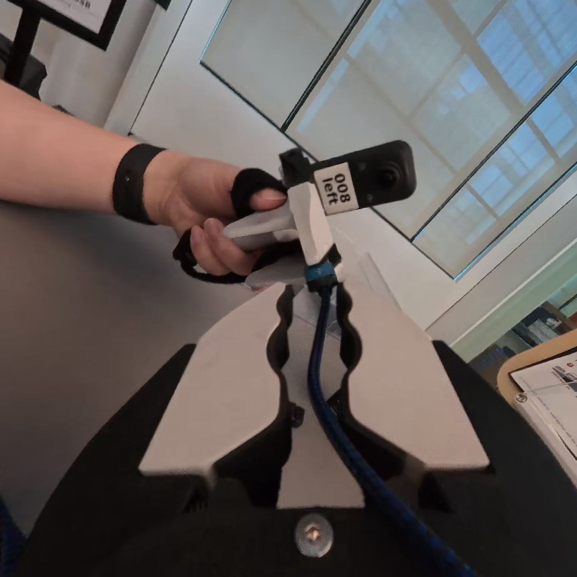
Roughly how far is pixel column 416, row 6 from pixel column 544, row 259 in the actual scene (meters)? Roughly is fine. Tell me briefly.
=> approx 2.3 meters
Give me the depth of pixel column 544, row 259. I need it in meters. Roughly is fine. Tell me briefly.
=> Roughly 2.8 meters from the viewpoint.
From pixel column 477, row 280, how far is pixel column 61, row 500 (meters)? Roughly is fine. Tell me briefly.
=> Roughly 3.9 meters.
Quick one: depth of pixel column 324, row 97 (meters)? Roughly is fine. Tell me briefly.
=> The camera is 2.6 meters from pixel column 324, row 97.
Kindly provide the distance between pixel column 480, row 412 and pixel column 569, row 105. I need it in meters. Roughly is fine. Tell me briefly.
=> About 3.8 meters apart.
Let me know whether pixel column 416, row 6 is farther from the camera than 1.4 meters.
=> yes
